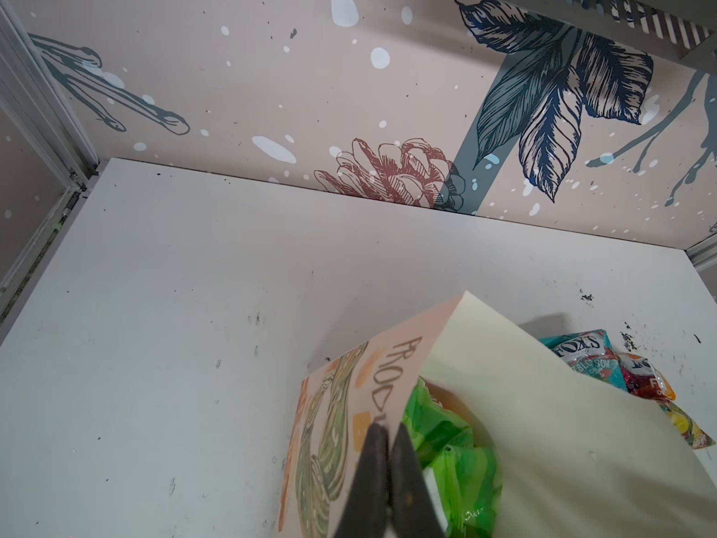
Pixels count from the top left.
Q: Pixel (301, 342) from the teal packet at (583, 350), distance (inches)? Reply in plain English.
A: Best guess: 15 inches.
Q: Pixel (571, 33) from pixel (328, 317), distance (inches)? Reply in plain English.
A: Best guess: 17 inches.
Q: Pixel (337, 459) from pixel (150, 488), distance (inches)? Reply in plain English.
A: Best guess: 12 inches.
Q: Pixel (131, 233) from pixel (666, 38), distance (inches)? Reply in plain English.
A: Best guess: 22 inches.
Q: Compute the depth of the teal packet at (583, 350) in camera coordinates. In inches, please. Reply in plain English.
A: I'd say 15 inches.
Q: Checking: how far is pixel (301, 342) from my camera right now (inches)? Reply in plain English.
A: The depth is 15 inches.
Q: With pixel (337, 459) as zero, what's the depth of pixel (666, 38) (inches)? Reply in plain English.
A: 3 inches farther.
